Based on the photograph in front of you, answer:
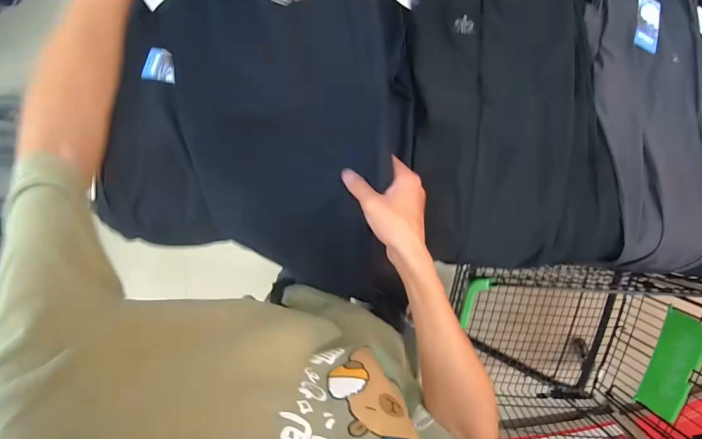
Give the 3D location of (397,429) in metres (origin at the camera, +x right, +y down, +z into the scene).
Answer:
(0.040, 0.179, 0.298)

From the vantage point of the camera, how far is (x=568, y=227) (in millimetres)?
434

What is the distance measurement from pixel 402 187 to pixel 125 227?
1.293 feet

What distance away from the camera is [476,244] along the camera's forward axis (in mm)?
457

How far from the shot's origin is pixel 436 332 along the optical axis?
0.38 metres

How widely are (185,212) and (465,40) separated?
44.7 cm

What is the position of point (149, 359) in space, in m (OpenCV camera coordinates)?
(-0.126, 0.089, 0.212)

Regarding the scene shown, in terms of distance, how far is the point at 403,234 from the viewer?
396 millimetres

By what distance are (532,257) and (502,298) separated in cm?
47.3

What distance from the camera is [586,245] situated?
44.1cm

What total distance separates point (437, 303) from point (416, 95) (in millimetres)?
275

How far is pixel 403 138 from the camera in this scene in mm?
487

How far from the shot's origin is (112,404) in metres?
0.16

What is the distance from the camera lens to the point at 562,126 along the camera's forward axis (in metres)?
0.44

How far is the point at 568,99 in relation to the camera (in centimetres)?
44.8

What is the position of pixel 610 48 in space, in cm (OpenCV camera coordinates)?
(39.9, -26.1, 45.7)
